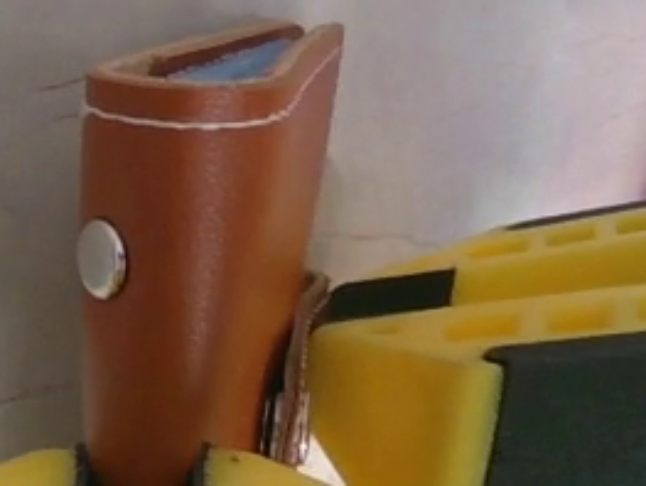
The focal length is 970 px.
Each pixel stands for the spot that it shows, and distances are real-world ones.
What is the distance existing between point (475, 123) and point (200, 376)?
134 millimetres

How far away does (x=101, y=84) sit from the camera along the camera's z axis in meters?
0.075

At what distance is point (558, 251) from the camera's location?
6.41 inches

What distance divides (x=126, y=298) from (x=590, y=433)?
63mm

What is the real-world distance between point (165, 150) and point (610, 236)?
0.106 meters

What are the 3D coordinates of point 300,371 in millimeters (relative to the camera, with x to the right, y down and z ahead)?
(-4, 19, 145)

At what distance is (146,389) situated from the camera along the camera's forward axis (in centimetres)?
8.2

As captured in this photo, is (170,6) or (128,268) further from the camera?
(170,6)

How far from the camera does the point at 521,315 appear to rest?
0.137m

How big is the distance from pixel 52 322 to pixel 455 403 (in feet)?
0.171

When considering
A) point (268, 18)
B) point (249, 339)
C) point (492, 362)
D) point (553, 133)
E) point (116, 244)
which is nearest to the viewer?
point (116, 244)

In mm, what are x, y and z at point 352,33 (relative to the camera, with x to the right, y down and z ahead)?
(5, -35, 163)

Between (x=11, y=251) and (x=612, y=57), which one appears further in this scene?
(x=612, y=57)

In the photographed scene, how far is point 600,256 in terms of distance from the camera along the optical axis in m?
0.161

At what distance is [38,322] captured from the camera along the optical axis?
126 mm

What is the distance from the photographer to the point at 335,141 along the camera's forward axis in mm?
168

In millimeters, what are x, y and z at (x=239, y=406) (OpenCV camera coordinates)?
(-9, 17, 101)

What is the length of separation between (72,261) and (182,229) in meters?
0.054

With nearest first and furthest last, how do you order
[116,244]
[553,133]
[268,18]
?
[116,244] → [268,18] → [553,133]

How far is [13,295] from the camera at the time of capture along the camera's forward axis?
12.1 cm

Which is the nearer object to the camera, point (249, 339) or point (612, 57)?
point (249, 339)

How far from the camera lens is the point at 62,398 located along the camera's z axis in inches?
5.24

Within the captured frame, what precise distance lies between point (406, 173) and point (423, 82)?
18 millimetres
